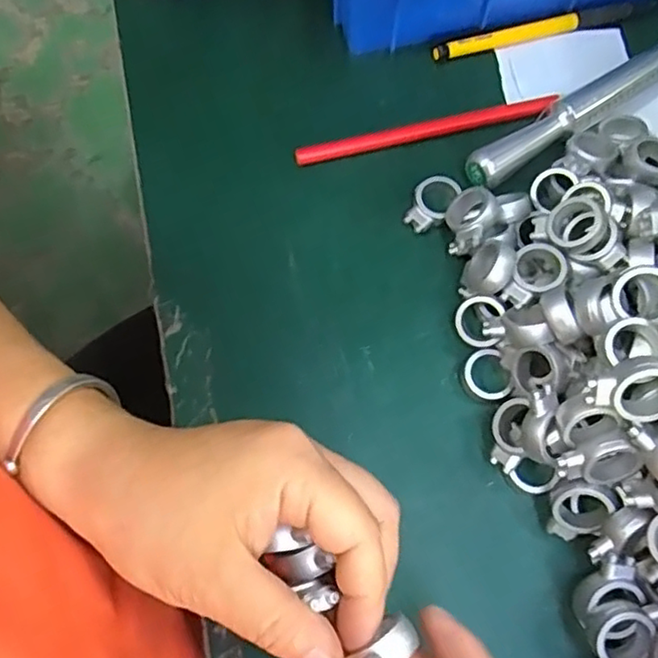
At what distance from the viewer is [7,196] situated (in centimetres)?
119.8

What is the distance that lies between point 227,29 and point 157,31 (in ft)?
0.146

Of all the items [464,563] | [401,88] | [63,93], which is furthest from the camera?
[63,93]

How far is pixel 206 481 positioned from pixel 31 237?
45.31 inches

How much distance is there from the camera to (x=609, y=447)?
0.253 m

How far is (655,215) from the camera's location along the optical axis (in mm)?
277

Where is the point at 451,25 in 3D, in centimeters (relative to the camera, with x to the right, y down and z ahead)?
(7.1, -17.6, 36.3)

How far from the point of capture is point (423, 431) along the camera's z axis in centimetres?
30.1

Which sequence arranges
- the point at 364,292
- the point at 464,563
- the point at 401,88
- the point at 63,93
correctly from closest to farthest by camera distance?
1. the point at 464,563
2. the point at 364,292
3. the point at 401,88
4. the point at 63,93

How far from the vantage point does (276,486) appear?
20.0 cm

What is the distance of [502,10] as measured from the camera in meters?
0.362

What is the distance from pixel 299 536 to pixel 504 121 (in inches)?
10.15

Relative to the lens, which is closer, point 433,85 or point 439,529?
point 439,529

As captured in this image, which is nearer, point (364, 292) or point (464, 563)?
point (464, 563)

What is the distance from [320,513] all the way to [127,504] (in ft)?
0.201

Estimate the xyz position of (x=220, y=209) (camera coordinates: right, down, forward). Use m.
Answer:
(-0.060, -0.066, 0.344)

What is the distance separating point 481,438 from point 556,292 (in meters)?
0.078

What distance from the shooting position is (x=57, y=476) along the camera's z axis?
0.681 feet

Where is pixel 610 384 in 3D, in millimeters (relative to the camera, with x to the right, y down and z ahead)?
(110, 22, 244)

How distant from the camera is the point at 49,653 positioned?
0.618 feet

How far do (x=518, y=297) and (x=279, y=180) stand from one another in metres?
0.146

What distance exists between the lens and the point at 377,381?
0.312m

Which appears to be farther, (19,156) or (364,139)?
(19,156)
